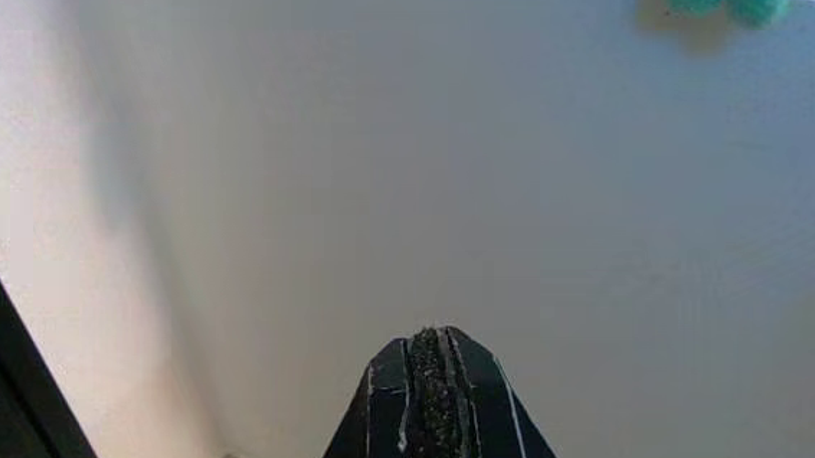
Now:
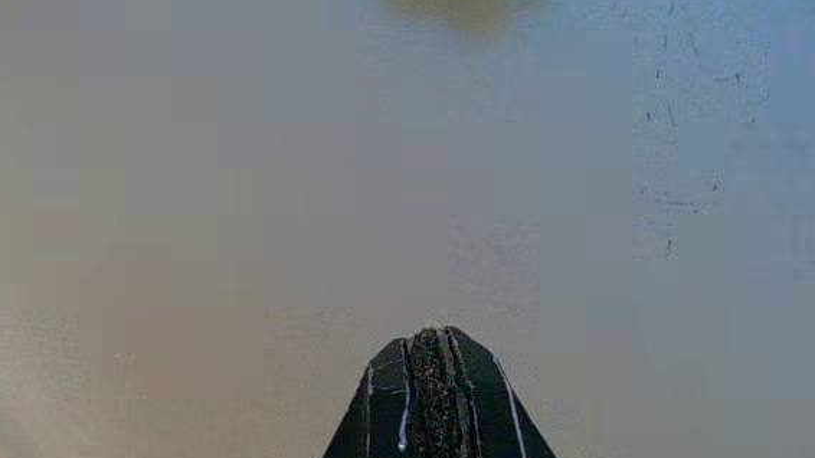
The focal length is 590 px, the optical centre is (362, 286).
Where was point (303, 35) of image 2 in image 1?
[562, 52]
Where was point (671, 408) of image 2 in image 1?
out of view
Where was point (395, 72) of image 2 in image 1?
[631, 84]
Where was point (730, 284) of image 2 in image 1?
out of view
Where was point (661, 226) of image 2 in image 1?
out of view
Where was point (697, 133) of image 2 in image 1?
out of view
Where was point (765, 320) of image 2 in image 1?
out of view
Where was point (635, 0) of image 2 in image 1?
out of view
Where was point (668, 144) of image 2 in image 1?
out of view
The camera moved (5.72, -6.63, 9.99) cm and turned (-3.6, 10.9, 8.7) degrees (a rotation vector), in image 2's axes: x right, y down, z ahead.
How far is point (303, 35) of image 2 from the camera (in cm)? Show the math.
Same point in image 1: (562, 52)
Lens distortion: small
With the camera's turn undone = (562, 52) rotated by (3.6, -10.9, -8.7) degrees = (408, -1)
Disparity in x = 408 - 303 = 105 px
Pixels from centre = 408 - 362 = 46 px
Depth = (focal length * move right - pixels from centre * move ahead) / disparity = (590 * 5.72 - 46 * 9.99) / 105 = (3374.8 - 459.54) / 105 = 2915.26 / 105 = 27.8 cm
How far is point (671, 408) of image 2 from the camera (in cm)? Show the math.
Same point in image 1: out of view, so can't triangulate
Depth by eye ~ 35.1 cm
